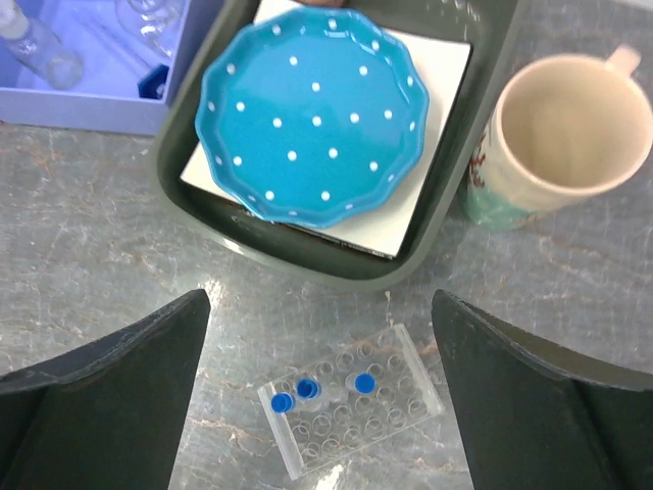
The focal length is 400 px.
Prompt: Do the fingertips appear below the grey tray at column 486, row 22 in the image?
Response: yes

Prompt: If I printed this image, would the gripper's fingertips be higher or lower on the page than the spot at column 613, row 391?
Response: higher

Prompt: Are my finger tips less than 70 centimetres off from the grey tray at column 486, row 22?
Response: yes

